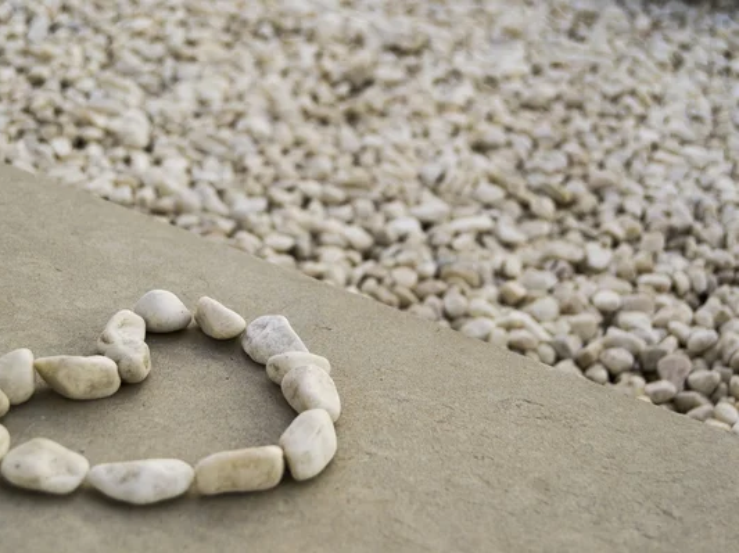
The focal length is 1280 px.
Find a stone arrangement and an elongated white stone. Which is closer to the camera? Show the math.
Stone arrangement: at (135, 365), depth: about 55.5 cm
Elongated white stone: at (142, 480), depth: about 49.6 cm
Compare the depths: 49.6 < 55.5
Closer to the camera: elongated white stone
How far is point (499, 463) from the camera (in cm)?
54.1
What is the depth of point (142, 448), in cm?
52.5
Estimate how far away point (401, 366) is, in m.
0.600
